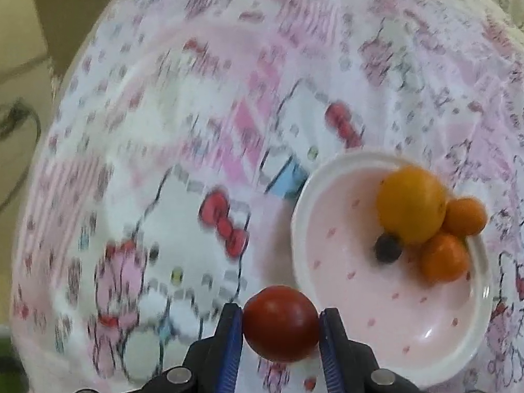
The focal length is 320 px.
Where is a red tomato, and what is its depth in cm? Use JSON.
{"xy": [278, 318], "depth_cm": 11.6}
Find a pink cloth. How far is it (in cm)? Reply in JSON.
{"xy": [221, 77], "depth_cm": 24.2}
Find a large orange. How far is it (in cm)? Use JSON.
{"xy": [411, 201], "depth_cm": 22.7}
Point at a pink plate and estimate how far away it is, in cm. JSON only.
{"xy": [423, 332], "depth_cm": 23.6}
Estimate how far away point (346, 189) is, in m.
0.257
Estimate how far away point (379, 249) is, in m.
0.243
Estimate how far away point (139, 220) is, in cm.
18.9
